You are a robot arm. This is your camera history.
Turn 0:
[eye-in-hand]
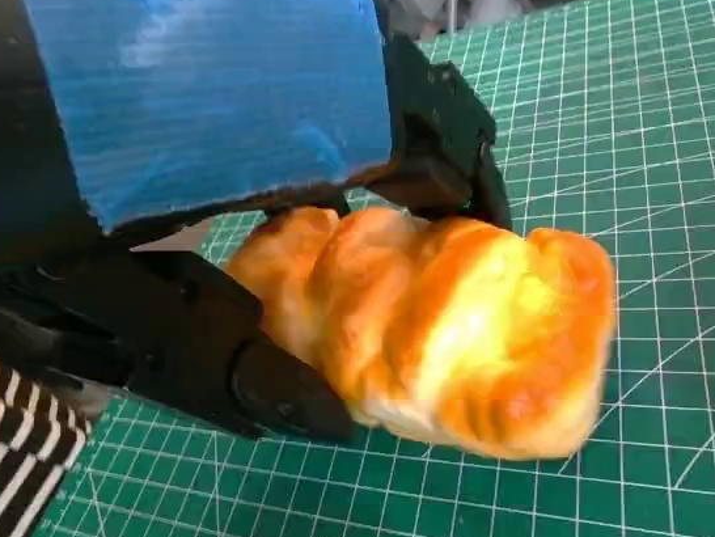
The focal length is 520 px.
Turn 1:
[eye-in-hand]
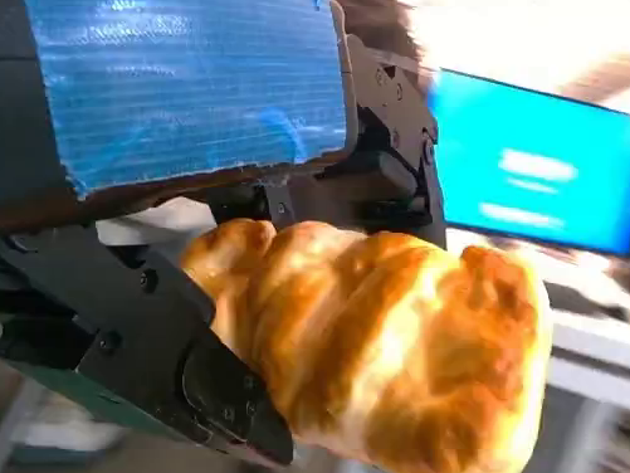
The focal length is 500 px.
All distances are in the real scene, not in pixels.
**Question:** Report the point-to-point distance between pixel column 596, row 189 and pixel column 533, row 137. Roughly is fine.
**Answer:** 0.21m.

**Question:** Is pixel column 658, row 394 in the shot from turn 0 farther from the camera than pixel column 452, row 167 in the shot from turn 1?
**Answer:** No.

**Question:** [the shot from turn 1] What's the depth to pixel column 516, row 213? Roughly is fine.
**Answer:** 1.12m.

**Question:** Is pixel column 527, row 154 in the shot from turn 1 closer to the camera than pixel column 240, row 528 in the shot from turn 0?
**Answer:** No.

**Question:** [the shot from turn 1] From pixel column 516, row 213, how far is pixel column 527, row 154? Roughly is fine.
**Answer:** 0.14m.

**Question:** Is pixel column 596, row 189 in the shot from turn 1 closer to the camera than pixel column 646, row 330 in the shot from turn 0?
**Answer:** No.

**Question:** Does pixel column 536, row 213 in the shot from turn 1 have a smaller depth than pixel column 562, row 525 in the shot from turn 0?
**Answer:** No.

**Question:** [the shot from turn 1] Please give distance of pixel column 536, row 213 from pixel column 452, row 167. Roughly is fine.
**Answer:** 0.24m.

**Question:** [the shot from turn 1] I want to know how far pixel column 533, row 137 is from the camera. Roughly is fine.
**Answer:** 1.10m.

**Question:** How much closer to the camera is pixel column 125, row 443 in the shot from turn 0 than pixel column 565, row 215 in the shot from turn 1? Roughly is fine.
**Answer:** 0.94m.

